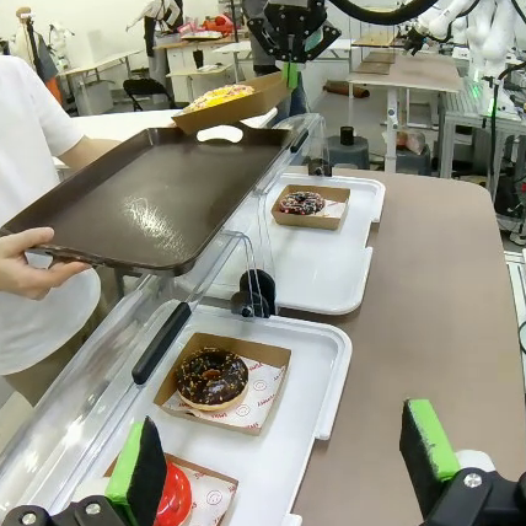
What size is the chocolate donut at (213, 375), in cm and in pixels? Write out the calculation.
Real size ≈ 9.0 cm
Opposite edges: (176, 379), (247, 379)
Apparent size = 247 - 176 = 71 px
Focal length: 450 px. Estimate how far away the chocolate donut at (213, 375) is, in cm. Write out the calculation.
Distance from the camera = focal length × real size / apparent size = 450 × 9.0 / 71 = 57.0 cm
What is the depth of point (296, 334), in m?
0.618
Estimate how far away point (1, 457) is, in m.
0.335
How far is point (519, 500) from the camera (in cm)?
8.2
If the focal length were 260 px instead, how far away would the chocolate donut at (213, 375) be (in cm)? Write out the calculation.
Distance from the camera = focal length × real size / apparent size = 260 × 9.0 / 71 = 33.0 cm
